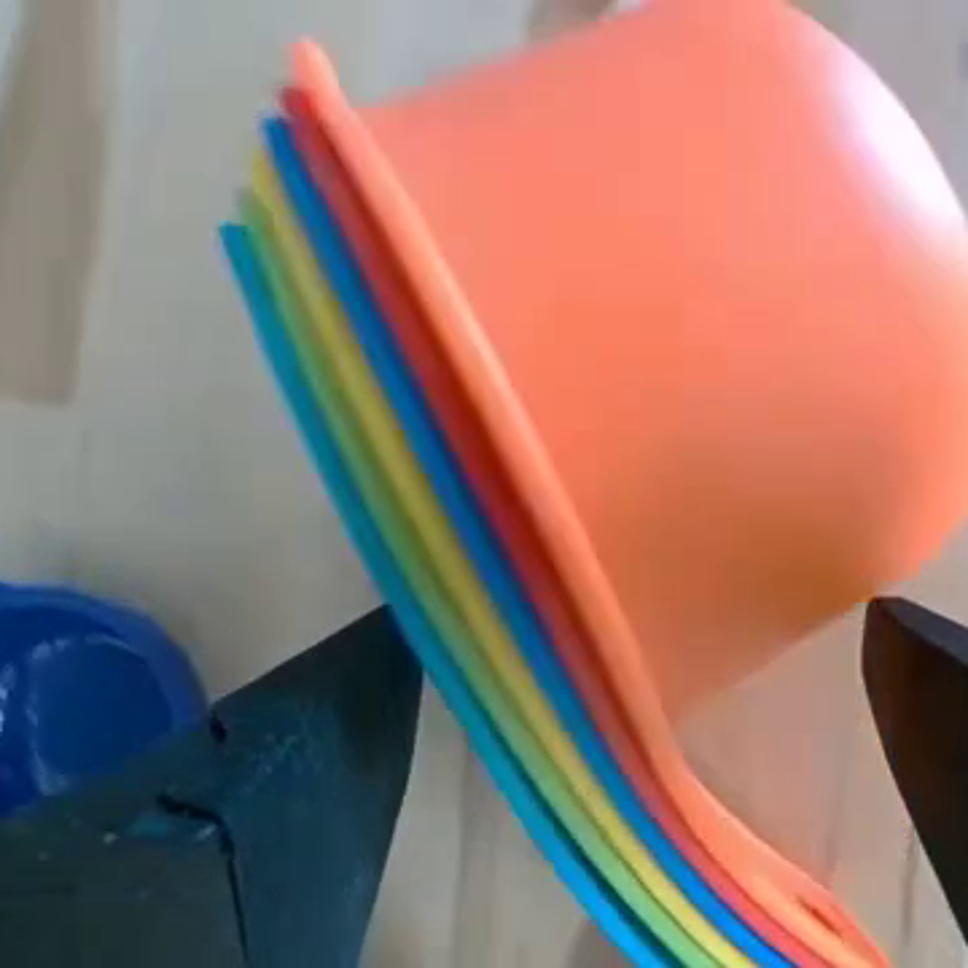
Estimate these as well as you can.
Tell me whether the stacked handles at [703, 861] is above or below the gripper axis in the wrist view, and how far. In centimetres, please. Down: 1 centimetre
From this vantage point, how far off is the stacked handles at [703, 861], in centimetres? Roughly 9 centimetres
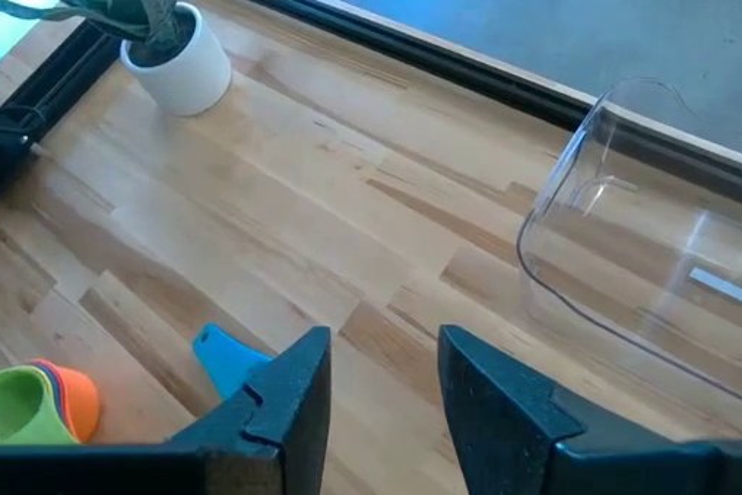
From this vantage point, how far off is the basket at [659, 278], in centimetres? Roughly 37 centimetres
